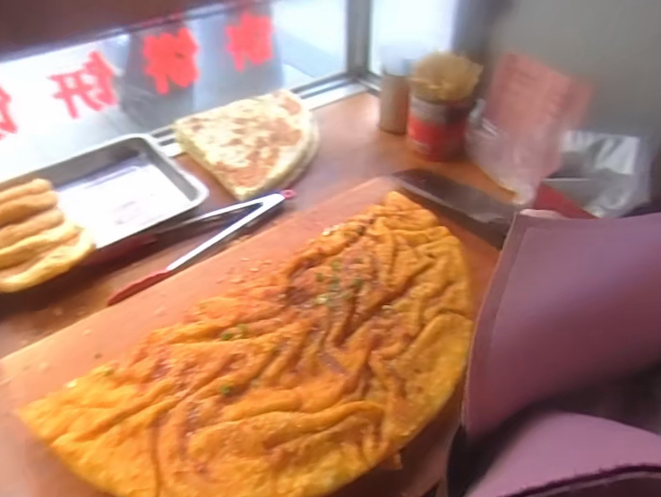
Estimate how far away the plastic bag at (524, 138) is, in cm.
85.3
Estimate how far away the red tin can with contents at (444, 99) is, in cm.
92.5
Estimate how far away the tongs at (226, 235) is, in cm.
75.7
